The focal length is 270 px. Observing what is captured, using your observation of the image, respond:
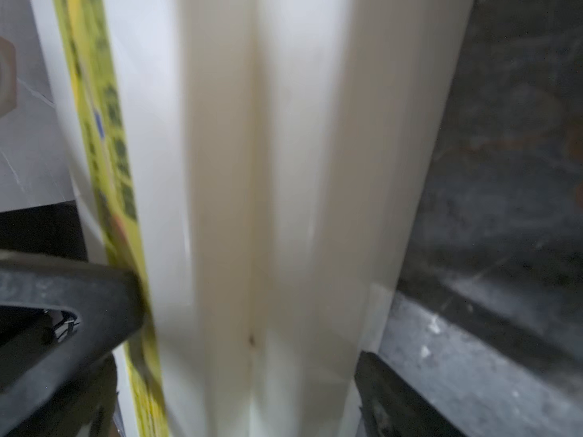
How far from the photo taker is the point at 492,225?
0.321ft

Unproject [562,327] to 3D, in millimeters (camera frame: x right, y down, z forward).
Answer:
(78, 30, 96)

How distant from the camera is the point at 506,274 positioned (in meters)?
0.10

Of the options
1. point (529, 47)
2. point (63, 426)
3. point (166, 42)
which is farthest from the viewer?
point (529, 47)

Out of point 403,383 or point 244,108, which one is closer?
point 244,108

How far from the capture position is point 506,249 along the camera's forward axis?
9.8 cm

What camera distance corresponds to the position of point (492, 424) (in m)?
0.11

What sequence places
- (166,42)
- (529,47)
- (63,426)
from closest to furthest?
1. (166,42)
2. (63,426)
3. (529,47)

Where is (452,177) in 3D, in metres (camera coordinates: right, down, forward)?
(0.052, -0.013, 0.100)

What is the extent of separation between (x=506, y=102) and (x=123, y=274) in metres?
0.12

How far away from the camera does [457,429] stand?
0.234ft

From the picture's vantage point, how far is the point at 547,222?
0.09m

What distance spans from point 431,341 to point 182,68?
0.414ft

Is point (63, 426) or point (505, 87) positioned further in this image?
point (505, 87)

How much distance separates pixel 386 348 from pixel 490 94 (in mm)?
99

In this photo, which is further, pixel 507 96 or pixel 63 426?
pixel 507 96

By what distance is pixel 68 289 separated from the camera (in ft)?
0.21

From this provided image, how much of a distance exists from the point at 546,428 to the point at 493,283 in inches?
1.86

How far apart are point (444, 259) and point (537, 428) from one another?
0.06 metres

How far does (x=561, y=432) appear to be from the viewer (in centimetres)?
10.4

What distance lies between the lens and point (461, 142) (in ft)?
0.32

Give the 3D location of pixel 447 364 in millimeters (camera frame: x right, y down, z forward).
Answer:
(59, 53, 118)
